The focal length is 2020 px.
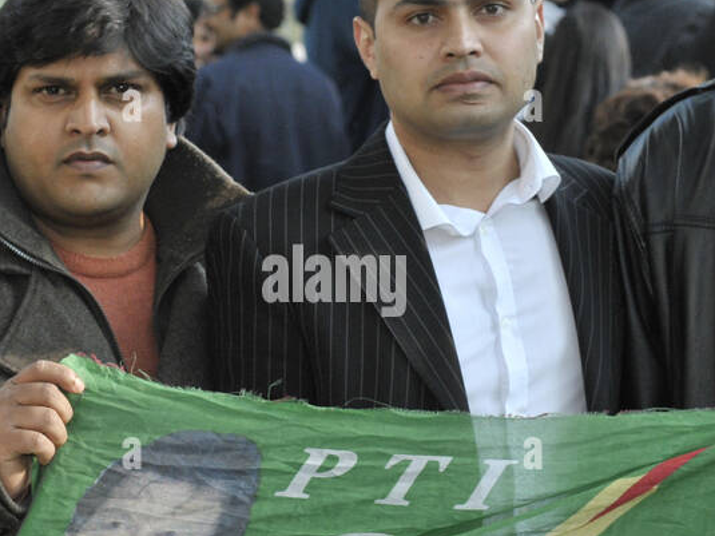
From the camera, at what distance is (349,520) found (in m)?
3.61

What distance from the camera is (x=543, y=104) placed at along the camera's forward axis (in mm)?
7910

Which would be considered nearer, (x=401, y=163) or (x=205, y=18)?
(x=401, y=163)

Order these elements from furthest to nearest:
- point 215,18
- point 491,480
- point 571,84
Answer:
point 215,18
point 571,84
point 491,480

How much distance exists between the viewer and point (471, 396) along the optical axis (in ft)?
12.0

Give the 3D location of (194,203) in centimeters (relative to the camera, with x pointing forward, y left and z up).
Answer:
(411, 33, 13)

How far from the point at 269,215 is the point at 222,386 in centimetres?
34

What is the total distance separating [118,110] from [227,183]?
12.2 inches

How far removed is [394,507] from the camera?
3.59 metres

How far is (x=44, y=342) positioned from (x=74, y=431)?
13.2 inches

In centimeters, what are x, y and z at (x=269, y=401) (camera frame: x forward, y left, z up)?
(364, 16, -24)

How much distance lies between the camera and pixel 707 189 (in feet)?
12.1

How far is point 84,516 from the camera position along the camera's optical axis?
11.9ft

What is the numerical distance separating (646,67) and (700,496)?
527 centimetres

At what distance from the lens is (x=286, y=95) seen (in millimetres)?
8774

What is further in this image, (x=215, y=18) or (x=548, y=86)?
(x=215, y=18)

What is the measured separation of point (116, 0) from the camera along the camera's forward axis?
157 inches

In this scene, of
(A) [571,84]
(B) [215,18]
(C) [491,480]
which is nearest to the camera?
(C) [491,480]

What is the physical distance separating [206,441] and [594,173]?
0.94 m

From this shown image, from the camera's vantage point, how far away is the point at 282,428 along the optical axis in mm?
3596

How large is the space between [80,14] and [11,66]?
190 mm

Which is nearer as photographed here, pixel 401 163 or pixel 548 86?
pixel 401 163

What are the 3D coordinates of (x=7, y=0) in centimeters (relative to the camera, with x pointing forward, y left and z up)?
(418, 72, 55)
